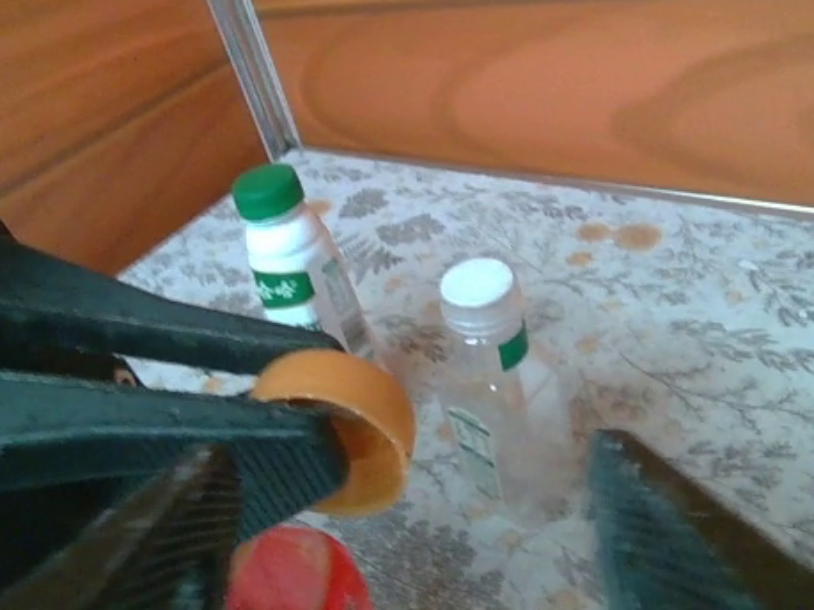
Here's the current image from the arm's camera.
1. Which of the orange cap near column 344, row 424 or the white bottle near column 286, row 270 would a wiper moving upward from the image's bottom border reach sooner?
the orange cap
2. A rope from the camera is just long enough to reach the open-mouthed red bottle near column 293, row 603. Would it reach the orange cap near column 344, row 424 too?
yes
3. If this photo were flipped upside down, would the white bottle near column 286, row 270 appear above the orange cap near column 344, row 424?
no
